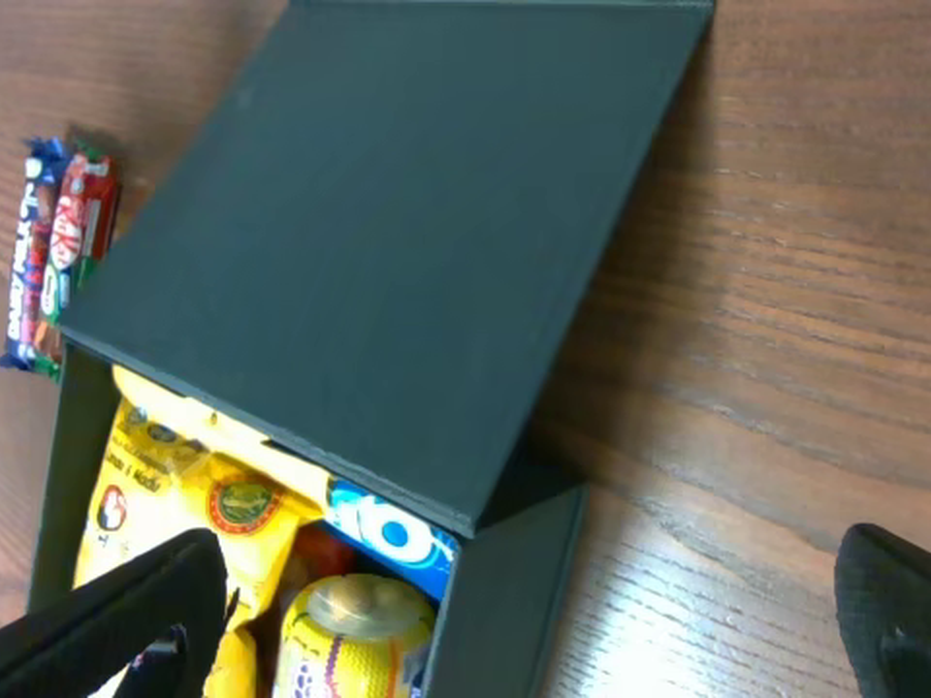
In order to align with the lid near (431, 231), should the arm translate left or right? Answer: left
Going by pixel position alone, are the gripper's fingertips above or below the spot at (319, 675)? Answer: above
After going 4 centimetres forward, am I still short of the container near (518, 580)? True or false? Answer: true
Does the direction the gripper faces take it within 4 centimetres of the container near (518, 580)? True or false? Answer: false
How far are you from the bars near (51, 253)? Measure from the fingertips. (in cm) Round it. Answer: 39
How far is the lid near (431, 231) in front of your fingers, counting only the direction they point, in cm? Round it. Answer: 13
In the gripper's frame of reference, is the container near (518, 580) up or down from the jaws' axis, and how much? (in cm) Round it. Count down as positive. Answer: 8
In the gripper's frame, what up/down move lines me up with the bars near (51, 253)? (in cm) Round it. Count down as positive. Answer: 3
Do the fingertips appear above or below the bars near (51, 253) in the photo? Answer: below
